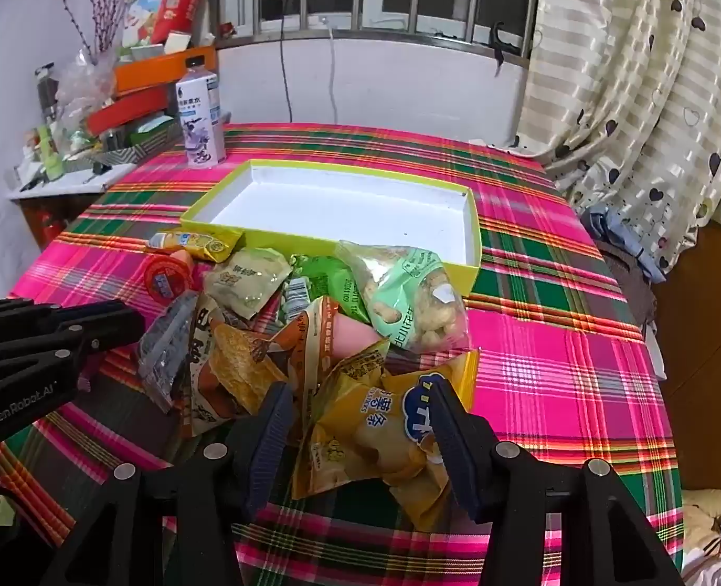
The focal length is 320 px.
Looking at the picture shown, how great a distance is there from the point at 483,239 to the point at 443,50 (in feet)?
1.962

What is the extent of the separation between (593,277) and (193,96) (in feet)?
1.867

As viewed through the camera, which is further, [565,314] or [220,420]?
[565,314]

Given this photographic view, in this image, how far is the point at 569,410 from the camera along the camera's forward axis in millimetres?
188

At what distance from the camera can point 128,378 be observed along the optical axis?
0.189 metres

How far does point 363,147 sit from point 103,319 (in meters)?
0.491

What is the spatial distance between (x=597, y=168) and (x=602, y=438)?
75.3 centimetres

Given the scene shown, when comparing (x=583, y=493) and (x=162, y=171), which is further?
(x=162, y=171)

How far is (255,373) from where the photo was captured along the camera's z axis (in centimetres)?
14.5

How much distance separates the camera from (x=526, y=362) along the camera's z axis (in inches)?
8.62

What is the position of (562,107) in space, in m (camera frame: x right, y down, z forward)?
(0.406, -0.377, 0.478)

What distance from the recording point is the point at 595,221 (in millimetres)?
654

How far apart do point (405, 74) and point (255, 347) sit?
78.6 centimetres

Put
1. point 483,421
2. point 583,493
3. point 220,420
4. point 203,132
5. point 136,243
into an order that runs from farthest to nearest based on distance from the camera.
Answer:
point 203,132
point 136,243
point 220,420
point 483,421
point 583,493

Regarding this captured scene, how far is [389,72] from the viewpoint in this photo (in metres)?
0.670

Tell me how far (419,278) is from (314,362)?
7.6 cm

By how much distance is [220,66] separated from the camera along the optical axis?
0.705 meters

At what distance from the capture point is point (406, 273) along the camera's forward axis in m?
0.190

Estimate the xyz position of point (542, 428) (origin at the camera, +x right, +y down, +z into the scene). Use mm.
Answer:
(124, 91, 180)

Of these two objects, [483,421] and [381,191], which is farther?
[381,191]

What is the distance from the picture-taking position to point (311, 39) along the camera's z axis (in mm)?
636

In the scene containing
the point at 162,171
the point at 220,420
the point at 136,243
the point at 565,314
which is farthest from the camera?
the point at 162,171

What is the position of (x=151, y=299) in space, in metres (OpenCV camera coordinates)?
(-0.187, 0.004, 0.246)
